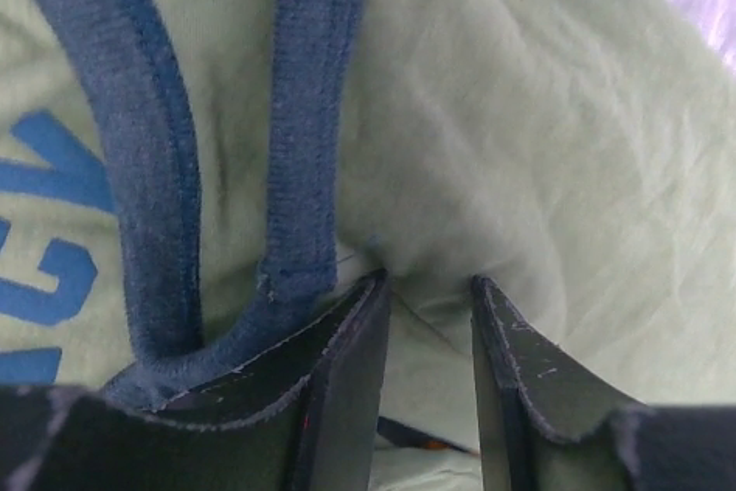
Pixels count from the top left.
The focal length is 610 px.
After going 90 millimetres forward, am I still short of the cloth at [548, 137]? (Y/N)
N
Left or right of the claw is the cloth at [548, 137]?
To bring the tool in line with the cloth at [548, 137], nudge it right.
